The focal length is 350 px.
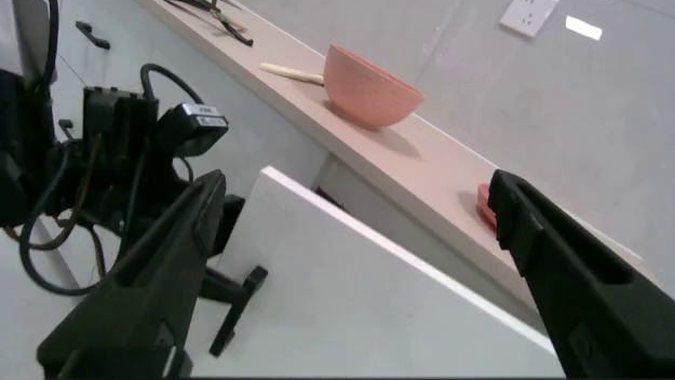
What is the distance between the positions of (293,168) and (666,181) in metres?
0.720

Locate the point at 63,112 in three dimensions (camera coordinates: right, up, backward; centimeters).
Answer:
(-70.7, 20.0, -89.2)

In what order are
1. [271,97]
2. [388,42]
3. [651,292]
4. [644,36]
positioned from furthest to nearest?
1. [388,42]
2. [644,36]
3. [271,97]
4. [651,292]

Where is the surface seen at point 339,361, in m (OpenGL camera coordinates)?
(0.001, -0.133, -0.273)

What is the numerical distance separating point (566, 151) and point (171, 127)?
786 mm

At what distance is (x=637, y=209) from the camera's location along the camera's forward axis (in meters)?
0.694

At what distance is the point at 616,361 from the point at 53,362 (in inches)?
4.05

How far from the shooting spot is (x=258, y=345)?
0.966 ft

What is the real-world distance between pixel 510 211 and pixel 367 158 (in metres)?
0.242

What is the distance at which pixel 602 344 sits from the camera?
71 mm

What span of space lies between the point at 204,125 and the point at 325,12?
93.9 cm

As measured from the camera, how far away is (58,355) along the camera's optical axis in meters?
0.060

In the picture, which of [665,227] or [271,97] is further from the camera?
[665,227]

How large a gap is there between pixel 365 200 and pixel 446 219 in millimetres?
88

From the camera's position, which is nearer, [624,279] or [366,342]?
[624,279]

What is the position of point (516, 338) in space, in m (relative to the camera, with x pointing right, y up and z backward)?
(0.115, -0.095, -0.225)

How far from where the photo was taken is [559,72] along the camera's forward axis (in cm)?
74.1

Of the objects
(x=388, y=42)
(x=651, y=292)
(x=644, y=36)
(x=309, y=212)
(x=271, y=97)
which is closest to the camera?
(x=651, y=292)

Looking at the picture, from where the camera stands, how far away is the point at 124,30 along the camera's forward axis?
648 millimetres

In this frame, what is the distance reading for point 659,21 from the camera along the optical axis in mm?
645

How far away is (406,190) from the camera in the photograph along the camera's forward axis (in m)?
0.325

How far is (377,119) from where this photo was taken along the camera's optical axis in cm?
44.3
